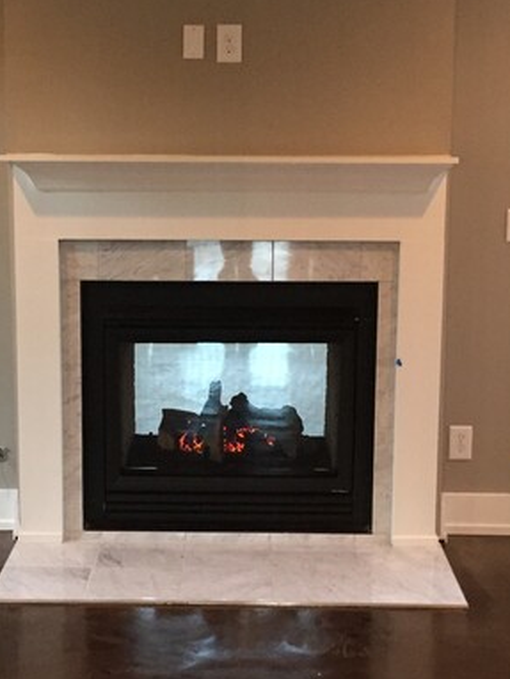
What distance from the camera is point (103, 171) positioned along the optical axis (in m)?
3.90

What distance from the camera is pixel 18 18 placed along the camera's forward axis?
3.85m

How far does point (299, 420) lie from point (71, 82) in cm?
140

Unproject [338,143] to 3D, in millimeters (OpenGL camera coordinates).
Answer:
(271, 640, -3920)

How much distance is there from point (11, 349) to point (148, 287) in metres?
0.57

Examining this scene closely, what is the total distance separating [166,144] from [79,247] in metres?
0.46

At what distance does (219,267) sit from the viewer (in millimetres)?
4036

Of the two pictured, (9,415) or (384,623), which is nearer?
(384,623)

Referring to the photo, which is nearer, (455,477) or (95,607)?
(95,607)

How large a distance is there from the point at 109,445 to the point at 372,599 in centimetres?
106

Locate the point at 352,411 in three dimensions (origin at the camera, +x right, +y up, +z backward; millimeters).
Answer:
(335, -248, -4152)

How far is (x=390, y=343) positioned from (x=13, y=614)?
1.52m

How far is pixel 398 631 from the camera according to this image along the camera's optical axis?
3.57m

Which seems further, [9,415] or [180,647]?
[9,415]

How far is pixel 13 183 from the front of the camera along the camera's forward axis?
3.93 meters

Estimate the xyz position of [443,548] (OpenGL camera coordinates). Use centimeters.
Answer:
(65, -72, -418)

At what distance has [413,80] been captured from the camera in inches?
154

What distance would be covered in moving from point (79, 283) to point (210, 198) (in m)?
0.54

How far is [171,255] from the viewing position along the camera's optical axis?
4029 millimetres

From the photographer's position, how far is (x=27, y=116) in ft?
12.7

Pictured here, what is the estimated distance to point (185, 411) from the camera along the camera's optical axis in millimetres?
4256
